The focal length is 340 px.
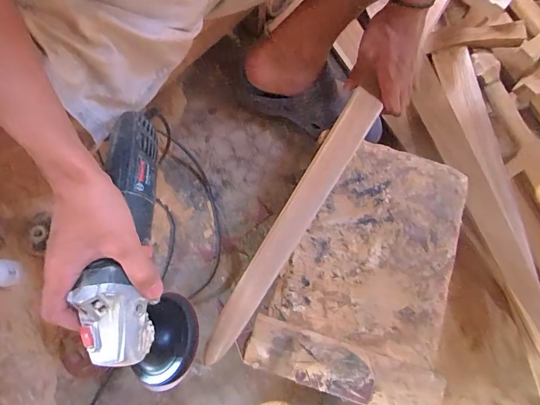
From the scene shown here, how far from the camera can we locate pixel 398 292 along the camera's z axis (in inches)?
16.98

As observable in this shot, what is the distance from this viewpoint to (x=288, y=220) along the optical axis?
41.3 cm

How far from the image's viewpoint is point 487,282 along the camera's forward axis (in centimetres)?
59.4

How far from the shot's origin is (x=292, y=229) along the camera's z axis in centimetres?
41.0

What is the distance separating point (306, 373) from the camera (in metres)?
0.401

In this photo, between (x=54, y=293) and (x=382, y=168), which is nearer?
(x=54, y=293)

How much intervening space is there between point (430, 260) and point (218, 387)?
1.271ft

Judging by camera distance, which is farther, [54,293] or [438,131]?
[438,131]

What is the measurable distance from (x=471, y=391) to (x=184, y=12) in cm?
68.7

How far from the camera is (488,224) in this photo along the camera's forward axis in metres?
0.529

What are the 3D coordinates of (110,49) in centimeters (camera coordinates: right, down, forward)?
(-17.0, -16.2, 36.0)

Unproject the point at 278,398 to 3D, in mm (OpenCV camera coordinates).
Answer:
(13, 322, 552)

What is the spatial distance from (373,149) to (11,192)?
0.622 meters

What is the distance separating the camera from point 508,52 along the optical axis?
631 mm

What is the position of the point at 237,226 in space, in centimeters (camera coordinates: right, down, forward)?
(-5.9, 4.4, 61.0)

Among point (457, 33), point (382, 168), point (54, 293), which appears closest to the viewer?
point (54, 293)

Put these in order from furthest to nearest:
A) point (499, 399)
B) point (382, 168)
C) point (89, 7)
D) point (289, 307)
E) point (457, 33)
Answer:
point (457, 33) > point (499, 399) > point (382, 168) > point (289, 307) > point (89, 7)

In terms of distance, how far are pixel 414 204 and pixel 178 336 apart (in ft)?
1.103

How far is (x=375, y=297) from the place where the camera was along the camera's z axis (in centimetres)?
43.1

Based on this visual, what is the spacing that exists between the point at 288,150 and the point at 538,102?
48.3 cm

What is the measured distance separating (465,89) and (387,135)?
14.7 cm

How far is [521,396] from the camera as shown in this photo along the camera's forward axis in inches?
21.33

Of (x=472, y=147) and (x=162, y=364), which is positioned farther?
(x=472, y=147)
